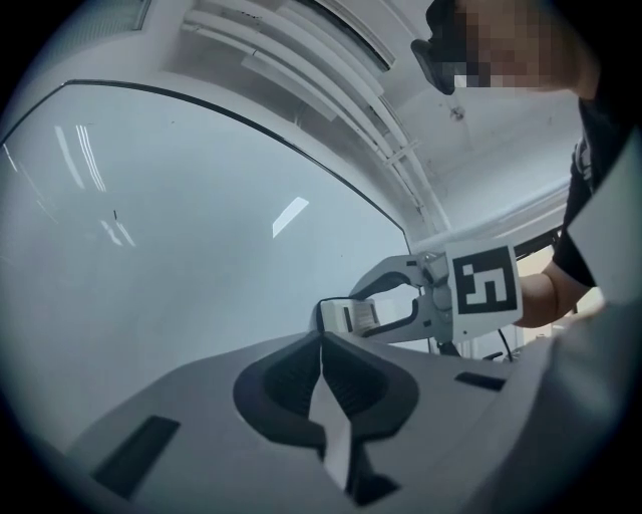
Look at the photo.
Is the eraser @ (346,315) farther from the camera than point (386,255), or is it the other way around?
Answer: Point (386,255).
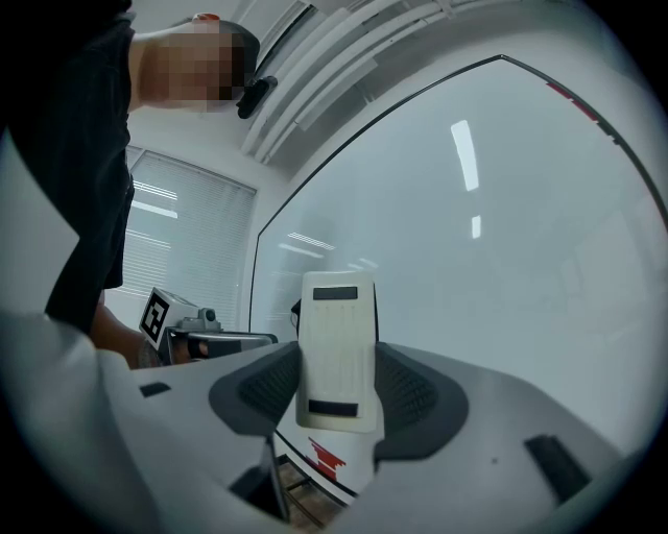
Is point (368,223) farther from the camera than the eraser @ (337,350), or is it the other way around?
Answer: Point (368,223).
